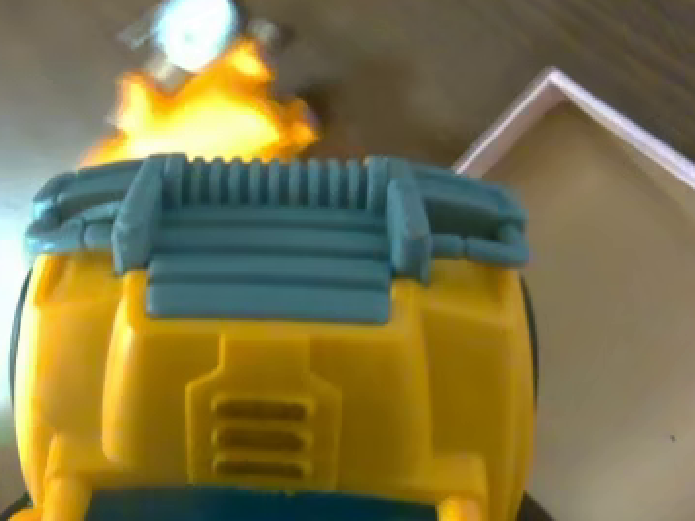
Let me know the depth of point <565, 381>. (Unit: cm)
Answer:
28.0 centimetres
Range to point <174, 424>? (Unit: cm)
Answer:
6.4 centimetres
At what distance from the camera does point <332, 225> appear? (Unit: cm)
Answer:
7.4 centimetres
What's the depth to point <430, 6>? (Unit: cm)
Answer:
33.4 centimetres
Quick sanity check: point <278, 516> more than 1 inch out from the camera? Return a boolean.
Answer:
true
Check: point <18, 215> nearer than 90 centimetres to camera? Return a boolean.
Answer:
true
